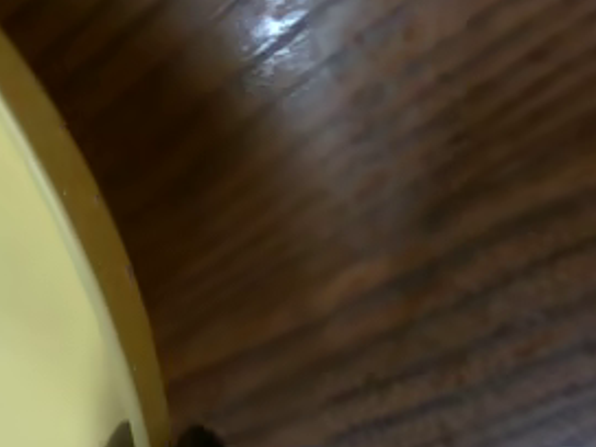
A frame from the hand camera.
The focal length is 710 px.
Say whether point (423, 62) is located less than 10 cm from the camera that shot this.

no

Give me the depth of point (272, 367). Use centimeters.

16.7

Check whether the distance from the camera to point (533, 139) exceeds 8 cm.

yes

